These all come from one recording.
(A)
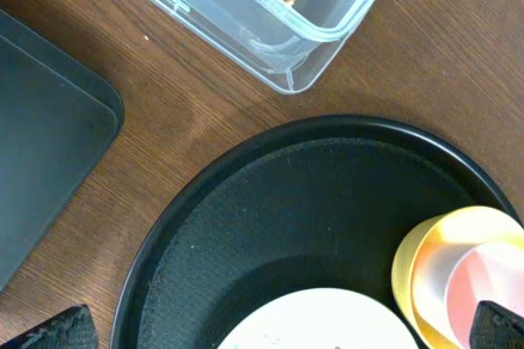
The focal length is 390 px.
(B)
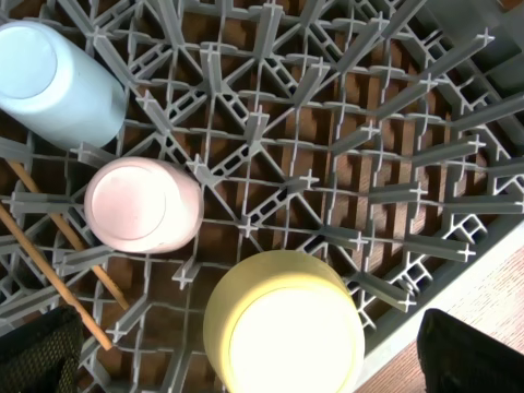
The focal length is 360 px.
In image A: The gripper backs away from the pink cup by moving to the left.
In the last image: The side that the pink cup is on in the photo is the left.
